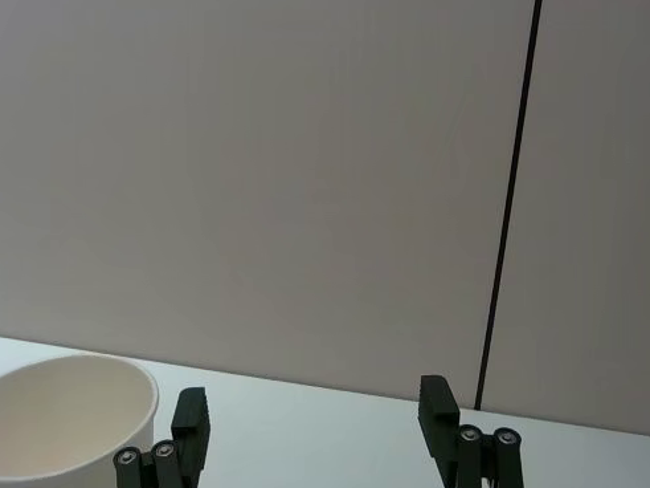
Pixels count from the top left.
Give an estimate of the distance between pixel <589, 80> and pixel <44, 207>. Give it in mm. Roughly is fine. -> 421mm
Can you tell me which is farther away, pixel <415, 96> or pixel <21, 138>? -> pixel <21, 138>
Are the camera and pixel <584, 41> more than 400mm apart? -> no
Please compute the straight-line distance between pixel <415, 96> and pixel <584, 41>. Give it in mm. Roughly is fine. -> 101mm
